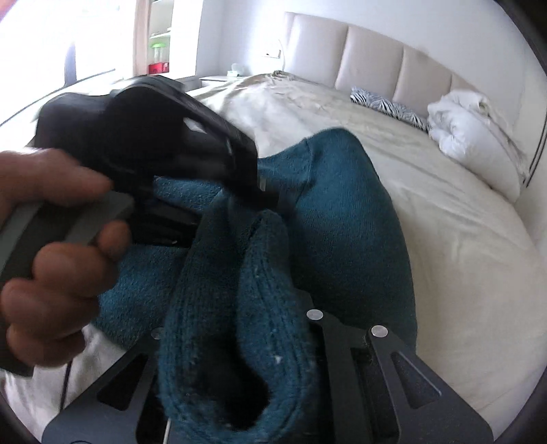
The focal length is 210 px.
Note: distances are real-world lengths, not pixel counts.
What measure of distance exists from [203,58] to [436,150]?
218.2 cm

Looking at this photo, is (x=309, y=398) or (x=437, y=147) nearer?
(x=309, y=398)

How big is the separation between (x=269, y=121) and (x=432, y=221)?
1.462 ft

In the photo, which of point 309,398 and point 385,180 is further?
point 385,180

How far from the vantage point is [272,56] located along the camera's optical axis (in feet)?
5.249

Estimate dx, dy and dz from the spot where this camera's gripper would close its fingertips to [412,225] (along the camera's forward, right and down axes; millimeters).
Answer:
(161, 235, -32)

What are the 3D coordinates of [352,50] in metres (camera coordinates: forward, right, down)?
(1.111, 0.642, -1.313)

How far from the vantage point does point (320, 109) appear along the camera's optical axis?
757 millimetres

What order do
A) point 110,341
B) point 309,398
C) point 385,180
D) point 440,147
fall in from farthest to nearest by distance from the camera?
point 440,147, point 385,180, point 110,341, point 309,398

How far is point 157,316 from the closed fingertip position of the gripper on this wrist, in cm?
8.9

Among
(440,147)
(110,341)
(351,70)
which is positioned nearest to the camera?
(110,341)

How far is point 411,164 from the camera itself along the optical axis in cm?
49.9

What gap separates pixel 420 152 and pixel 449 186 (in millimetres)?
248

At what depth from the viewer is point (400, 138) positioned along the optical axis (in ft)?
2.261

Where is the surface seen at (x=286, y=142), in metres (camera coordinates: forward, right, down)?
(0.422, 0.039, -0.168)

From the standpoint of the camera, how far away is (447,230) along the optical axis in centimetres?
29.7

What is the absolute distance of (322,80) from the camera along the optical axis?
1385mm

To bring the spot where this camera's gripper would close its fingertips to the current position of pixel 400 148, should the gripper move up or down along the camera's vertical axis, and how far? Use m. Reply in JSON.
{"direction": "up", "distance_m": 0.294}

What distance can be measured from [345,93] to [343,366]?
1667 mm

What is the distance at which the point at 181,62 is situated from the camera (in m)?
1.615

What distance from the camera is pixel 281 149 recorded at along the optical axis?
39.6 cm

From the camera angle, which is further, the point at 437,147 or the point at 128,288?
the point at 437,147

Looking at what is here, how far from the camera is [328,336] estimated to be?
0.216 ft

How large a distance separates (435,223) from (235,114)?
0.537 m

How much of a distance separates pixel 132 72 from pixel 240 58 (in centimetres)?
131.0

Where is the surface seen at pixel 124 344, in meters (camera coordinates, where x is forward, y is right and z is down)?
(0.113, -0.107, 0.091)

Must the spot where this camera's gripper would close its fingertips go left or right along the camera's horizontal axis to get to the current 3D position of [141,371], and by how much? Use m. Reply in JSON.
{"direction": "left", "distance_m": 0.044}
